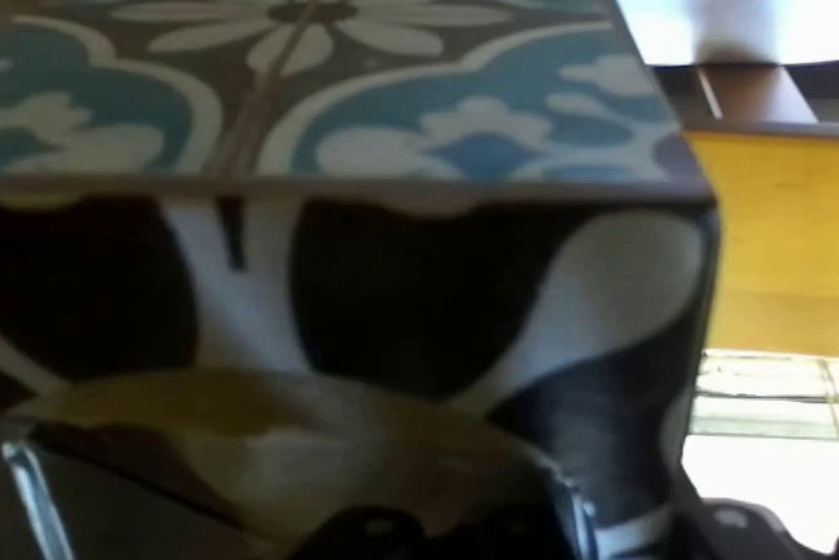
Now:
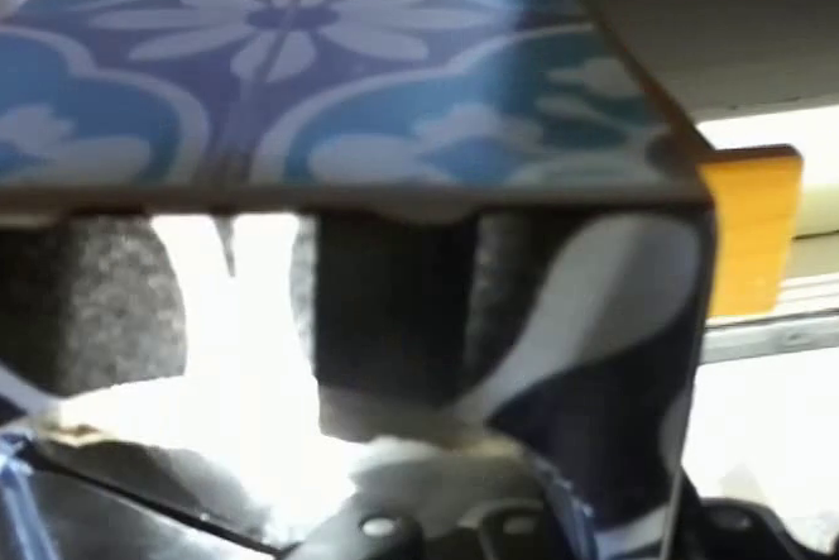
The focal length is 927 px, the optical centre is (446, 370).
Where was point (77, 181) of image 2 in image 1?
moved
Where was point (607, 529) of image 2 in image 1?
moved
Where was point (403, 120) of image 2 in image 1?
moved
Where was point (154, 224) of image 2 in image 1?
moved
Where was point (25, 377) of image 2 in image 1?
moved
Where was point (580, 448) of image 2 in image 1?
moved
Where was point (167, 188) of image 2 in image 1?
moved
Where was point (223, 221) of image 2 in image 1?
moved
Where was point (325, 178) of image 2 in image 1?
moved
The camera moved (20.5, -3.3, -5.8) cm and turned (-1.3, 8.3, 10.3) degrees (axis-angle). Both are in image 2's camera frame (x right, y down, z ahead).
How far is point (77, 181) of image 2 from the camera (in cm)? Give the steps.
In image 1: it moved, so can't triangulate
Depth ≈ 10.3 cm
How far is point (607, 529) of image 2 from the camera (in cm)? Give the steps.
In image 1: it moved, so can't triangulate
Depth ≈ 12.4 cm
